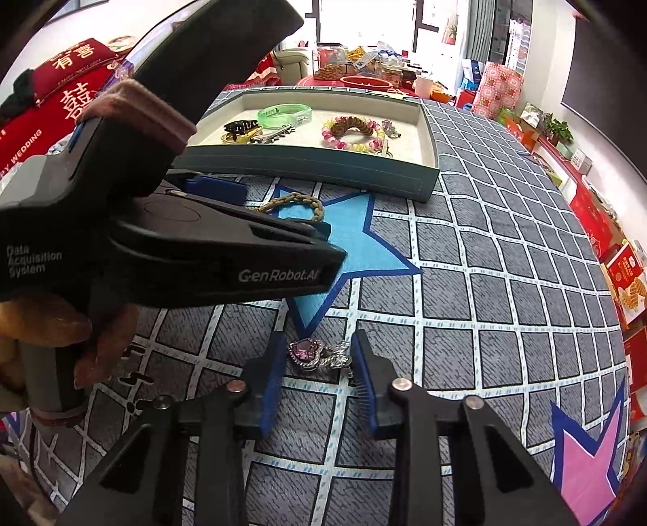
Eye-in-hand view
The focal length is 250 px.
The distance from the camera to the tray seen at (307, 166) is 0.194m.
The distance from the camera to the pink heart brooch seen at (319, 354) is 0.118m.
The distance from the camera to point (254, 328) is 0.134m.
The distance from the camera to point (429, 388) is 0.111m.
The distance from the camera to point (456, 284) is 0.146m.
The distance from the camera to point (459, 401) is 0.070m.
